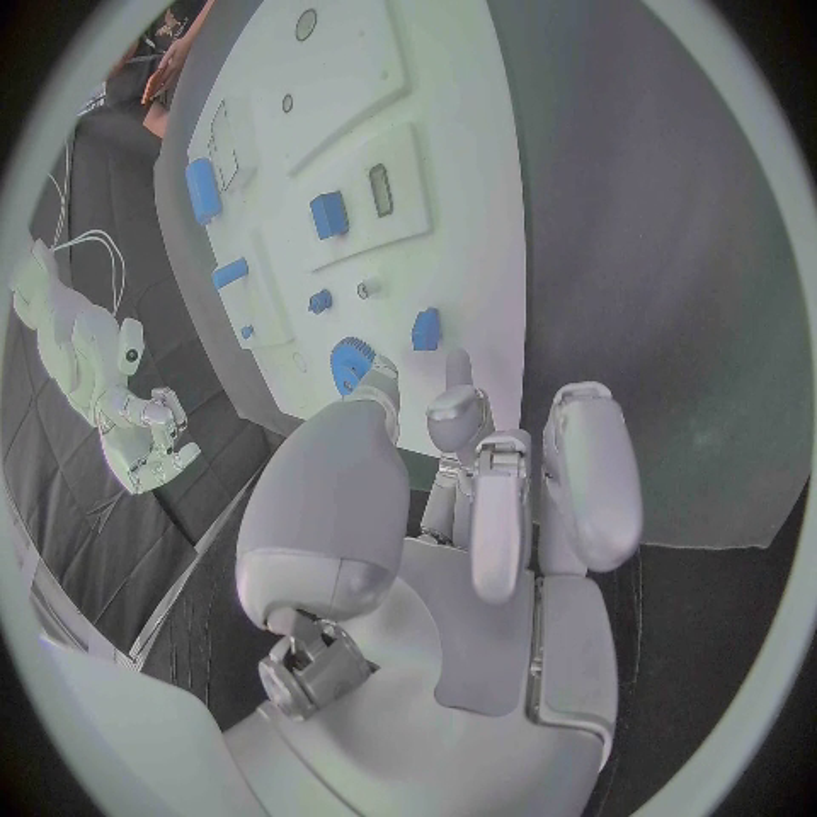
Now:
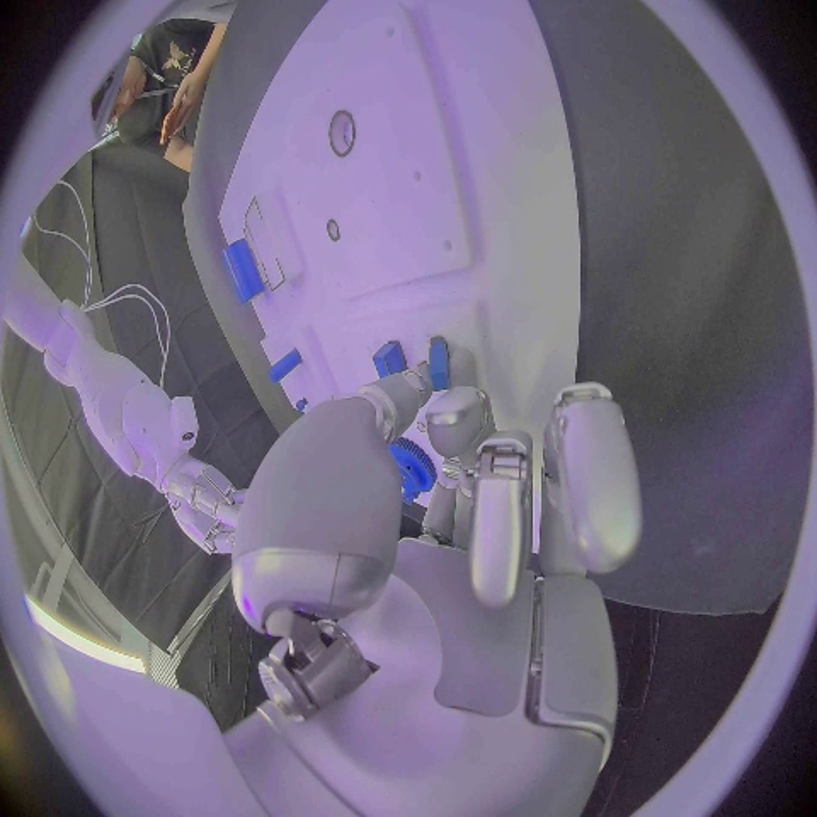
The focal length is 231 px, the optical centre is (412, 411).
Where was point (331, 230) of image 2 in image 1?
[285, 104]
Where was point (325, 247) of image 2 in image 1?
[279, 127]
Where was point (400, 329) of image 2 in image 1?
[341, 177]
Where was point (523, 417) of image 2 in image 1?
[472, 247]
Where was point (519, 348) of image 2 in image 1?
[459, 160]
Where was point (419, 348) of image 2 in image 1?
[358, 189]
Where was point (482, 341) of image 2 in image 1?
[420, 161]
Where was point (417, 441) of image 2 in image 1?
[361, 332]
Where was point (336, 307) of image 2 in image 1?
[283, 189]
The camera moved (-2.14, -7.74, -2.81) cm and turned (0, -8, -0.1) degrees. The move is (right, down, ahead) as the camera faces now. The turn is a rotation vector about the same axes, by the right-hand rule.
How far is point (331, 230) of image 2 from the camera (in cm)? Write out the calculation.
Match in image 1: (285, 104)
Lens distortion: too large to triangulate
Depth ≈ 13.8 cm
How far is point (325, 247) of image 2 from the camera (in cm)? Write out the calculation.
Match in image 1: (279, 127)
Lens distortion: too large to triangulate
Depth ≈ 15.0 cm
